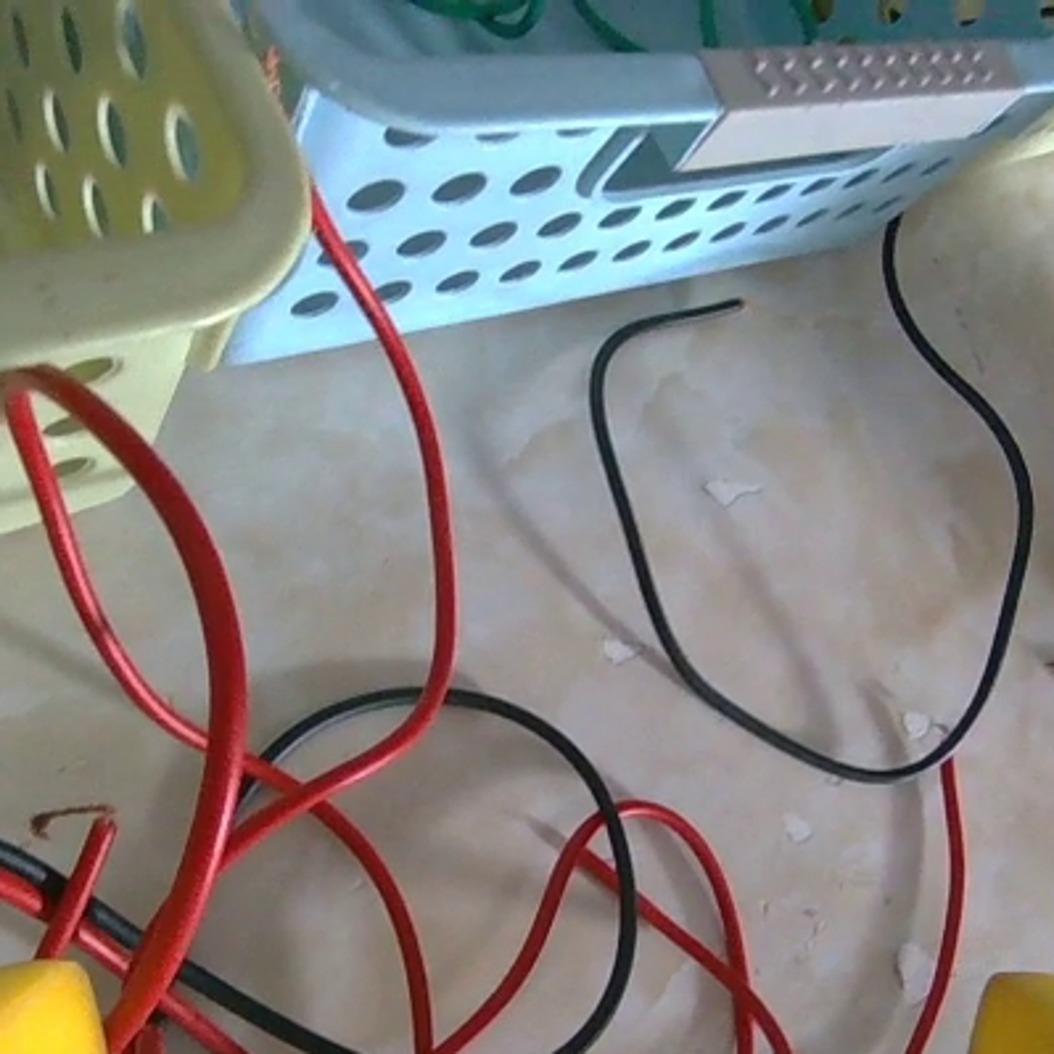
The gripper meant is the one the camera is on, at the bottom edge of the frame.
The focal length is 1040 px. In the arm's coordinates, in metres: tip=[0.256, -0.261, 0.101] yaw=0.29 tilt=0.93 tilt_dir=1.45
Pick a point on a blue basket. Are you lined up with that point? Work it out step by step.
Blue basket: at (571, 186)
Where the gripper would land if lowered vertically: (296, 1030)
Error right in the picture: about 0.022 m
Error up in the picture: about 0.132 m
Picture right, in the arm's axes = (cos(yaw), sin(yaw)) = (cos(0.29), sin(0.29)) = (0.958, 0.286)
Picture up, in the arm's axes = (-sin(yaw), cos(yaw)) = (-0.286, 0.958)
Move = error right * picture right + error up * picture up = 0.022 * (0.958, 0.286) + 0.132 * (-0.286, 0.958) = (-0.017, 0.133) m
Goal = tip + move = (0.256, -0.261) + (-0.017, 0.133) = (0.239, -0.128) m
Distance to move = sqrt((-0.017)^2 + 0.133^2) = 0.134 m
Lined up (within 0.02 m)? 0.134 >= 0.02, so no
